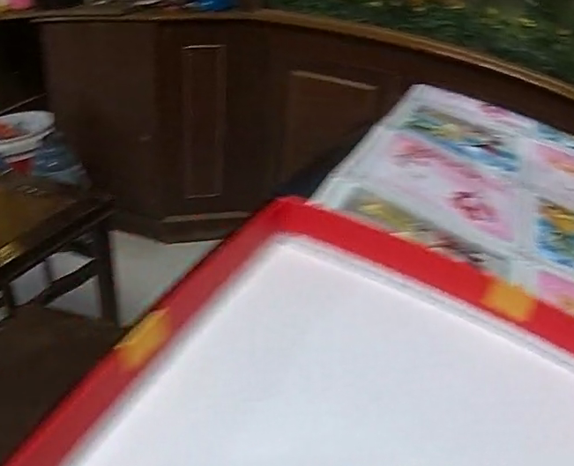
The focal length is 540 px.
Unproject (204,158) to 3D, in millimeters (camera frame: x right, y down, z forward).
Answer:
(-238, -228, 1602)

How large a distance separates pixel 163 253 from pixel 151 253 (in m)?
0.038

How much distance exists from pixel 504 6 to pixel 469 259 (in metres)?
1.188

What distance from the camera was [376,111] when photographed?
1422mm

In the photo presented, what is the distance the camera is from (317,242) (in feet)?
1.008

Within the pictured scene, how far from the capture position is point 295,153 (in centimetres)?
157.8

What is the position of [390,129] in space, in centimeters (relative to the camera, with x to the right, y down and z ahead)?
(10.2, -10.6, 52.9)

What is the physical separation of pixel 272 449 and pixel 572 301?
25.5 centimetres

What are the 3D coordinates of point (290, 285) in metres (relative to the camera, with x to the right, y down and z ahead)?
(0.002, 0.027, 0.280)

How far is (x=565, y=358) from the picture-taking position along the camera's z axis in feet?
0.878

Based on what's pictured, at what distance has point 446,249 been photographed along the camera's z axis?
14.15 inches

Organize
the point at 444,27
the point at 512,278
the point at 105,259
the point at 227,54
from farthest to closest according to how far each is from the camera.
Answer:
1. the point at 227,54
2. the point at 444,27
3. the point at 105,259
4. the point at 512,278

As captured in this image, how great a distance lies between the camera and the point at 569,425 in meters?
0.229

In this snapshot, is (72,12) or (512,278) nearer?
(512,278)

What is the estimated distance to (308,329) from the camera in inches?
9.92

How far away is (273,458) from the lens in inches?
7.34

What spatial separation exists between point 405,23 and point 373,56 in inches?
5.11

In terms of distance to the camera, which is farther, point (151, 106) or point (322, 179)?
point (151, 106)

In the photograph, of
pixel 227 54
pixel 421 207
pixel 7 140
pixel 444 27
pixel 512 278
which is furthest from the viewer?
pixel 7 140

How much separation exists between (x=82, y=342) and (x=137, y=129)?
3.330 ft

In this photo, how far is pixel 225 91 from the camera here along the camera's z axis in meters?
1.506

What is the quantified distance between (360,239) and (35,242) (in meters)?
0.653

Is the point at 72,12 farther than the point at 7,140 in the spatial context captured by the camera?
No
